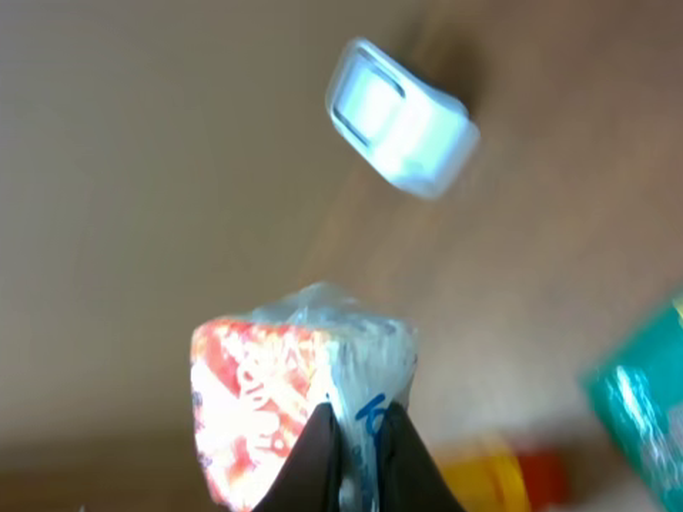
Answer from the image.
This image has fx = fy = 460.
How far is the spot at [9, 188] from where the picture was taken, in cm? Roughly is fine. Say it as you would aloud.
Answer:
Fifty-three centimetres
Which lies at the greater depth: the spot at [4, 216] or the spot at [438, 224]?
Answer:
The spot at [4, 216]
What's the distance to the spot at [475, 428] from the camera position, in cm? Roughly is fine. Say it as you would aloud.
Answer:
Thirty-eight centimetres
From this vantage point, how far off is the spot at [579, 402], in cm? Roughly is fine. Say it as you would aloud.
Answer:
Thirty centimetres
Looking at this photo, what's the depth of the spot at [280, 129], in cm? Roughly is fine. Say it as you would aloud.
Answer:
Fifty-nine centimetres
Report the depth value at the spot at [555, 163]. Use cm. Roughly is fine. Say it as you would aloud.
Answer:
Thirty-two centimetres
I want to know how far the spot at [475, 428] is from the spot at [4, 216]. Use cm. Roughly is fine. Say it as you would aloud.
Answer:
Fifty-seven centimetres
